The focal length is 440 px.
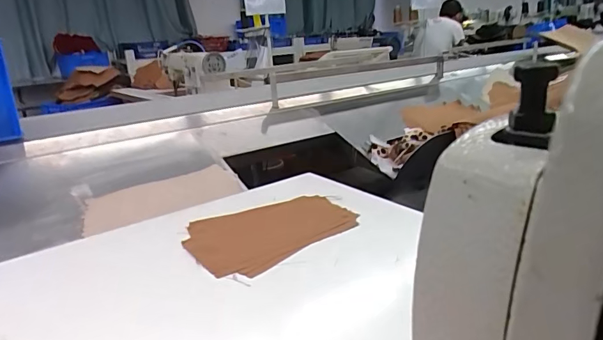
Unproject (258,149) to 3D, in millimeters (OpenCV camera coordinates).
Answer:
(-103, -48, 1055)

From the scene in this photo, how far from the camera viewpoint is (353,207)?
0.639 m

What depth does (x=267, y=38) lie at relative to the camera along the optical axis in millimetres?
2172

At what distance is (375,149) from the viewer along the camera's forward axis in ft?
3.625

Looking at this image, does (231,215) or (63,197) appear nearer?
(231,215)

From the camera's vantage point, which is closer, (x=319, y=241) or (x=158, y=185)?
(x=319, y=241)

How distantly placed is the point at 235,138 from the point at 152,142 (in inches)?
7.30

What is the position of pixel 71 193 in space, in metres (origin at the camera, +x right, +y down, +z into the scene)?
(-0.415, 0.043, 0.794)

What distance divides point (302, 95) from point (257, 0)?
1.194 metres

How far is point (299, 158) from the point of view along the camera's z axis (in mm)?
1141

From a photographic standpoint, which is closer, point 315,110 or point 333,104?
point 315,110

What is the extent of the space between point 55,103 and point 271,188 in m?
2.170

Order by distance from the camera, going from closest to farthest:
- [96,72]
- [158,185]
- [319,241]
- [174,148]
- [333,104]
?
1. [319,241]
2. [158,185]
3. [174,148]
4. [333,104]
5. [96,72]

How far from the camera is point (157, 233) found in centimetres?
57.3

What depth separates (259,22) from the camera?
203.2 centimetres

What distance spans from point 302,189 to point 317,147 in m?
0.440

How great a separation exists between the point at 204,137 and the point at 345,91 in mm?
557

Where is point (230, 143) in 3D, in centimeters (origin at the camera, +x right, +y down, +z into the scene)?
(-16.4, -6.2, 102.3)

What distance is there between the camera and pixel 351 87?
1418mm

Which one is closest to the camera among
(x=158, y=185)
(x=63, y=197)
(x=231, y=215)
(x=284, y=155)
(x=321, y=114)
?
(x=231, y=215)

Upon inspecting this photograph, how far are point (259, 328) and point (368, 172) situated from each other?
705 millimetres

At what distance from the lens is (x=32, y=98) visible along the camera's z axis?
253.1 centimetres

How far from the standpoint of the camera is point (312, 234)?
0.559 m
